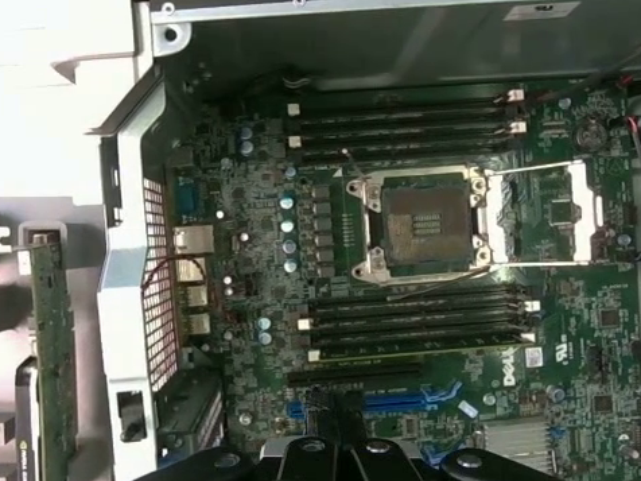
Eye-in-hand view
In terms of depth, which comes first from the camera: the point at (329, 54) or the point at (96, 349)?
the point at (329, 54)

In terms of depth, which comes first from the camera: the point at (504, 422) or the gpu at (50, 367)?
the gpu at (50, 367)

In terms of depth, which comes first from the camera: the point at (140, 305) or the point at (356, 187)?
the point at (140, 305)

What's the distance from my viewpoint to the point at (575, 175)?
about 31.2 centimeters

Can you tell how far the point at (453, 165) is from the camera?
about 35.4 centimeters

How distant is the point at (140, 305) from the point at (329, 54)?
about 15.9 centimeters

